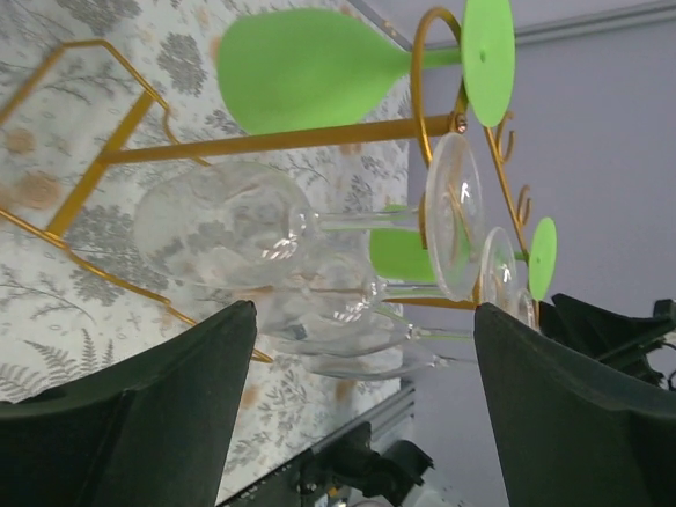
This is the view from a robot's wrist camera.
**Question:** Does the stem at pixel 405,219 lie closer than 4 in to the tips of the claw? Answer yes or no.
**Answer:** yes

